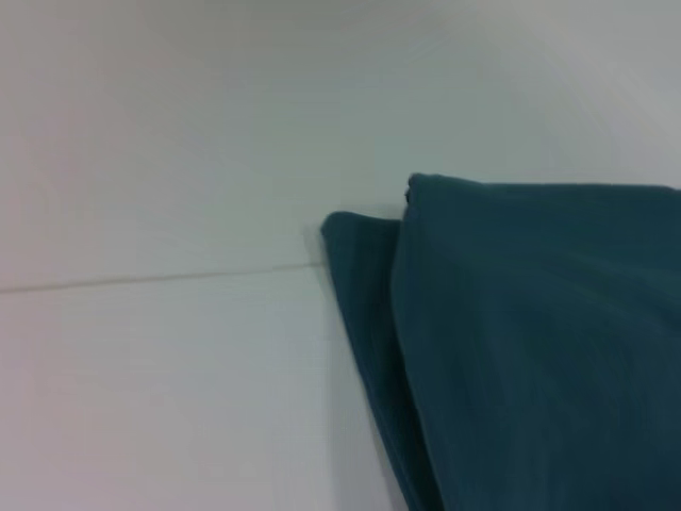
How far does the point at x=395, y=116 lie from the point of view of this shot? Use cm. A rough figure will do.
47 cm.
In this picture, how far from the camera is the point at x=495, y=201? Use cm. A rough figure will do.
38 cm.
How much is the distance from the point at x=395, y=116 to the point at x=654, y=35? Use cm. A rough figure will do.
37 cm.
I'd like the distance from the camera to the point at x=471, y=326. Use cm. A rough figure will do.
30 cm.
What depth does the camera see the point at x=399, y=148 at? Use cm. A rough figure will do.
44 cm.
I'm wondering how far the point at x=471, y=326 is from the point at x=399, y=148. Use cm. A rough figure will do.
17 cm.
